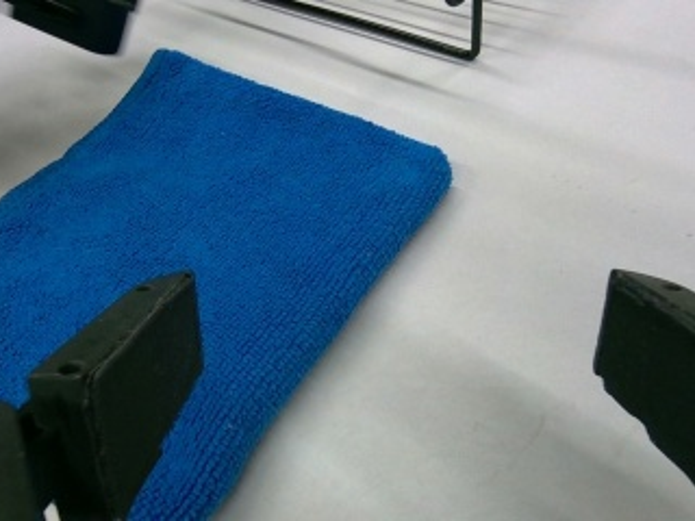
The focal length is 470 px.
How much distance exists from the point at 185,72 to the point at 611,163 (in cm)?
19.1

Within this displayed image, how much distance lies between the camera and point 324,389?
0.14 m

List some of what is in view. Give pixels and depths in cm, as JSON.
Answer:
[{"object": "cloth", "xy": [190, 229], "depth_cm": 18.0}, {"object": "rack", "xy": [476, 29], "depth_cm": 20.6}]

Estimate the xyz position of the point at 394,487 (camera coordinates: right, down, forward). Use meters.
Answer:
(0.012, 0.059, 0.122)

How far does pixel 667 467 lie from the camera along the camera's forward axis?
0.11 metres

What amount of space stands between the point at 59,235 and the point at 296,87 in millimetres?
124

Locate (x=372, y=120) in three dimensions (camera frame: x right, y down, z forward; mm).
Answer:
(11, -62, 207)

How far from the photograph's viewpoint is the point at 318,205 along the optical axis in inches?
6.93

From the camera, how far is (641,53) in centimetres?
20.2

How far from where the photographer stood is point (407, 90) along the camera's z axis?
21.6cm

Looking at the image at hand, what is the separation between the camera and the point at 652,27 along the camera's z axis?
0.21 m

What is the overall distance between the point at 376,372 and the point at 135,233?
0.11 metres

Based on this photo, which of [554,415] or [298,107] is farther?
[298,107]

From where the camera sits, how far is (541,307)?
14.3cm

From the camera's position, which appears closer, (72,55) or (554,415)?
(554,415)

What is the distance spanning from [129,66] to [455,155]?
0.20m

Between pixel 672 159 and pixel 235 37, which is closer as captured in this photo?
pixel 672 159

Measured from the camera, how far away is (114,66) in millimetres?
279
